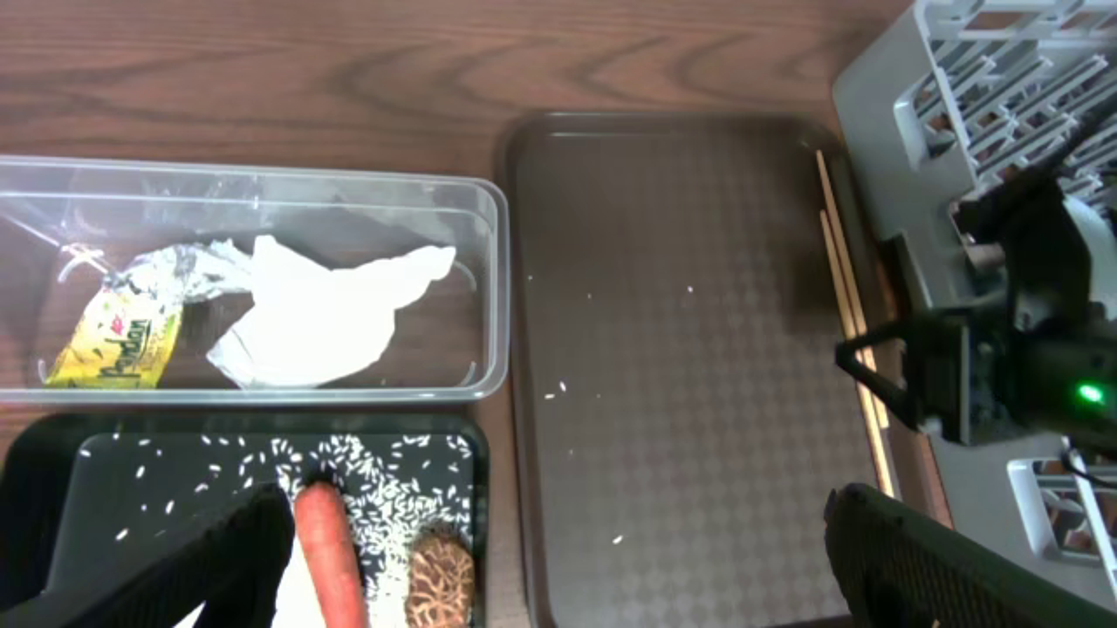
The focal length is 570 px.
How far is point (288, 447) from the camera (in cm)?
37.1
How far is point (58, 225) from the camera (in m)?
0.359
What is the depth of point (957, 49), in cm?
49.7
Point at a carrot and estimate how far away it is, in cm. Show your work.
Position in the image: (320, 506)
Edges: (307, 562), (353, 552)
Span in the image = sqrt((353 - 307)**2 + (562 - 552)**2) = 47 px
True span ~ 2.6 cm
Depth = focal length * true span / span in the image = 570 * 2.6 / 47 = 31.5 cm
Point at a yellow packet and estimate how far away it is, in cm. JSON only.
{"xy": [114, 356], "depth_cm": 32.6}
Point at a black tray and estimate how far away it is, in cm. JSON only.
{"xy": [79, 496], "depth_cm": 34.7}
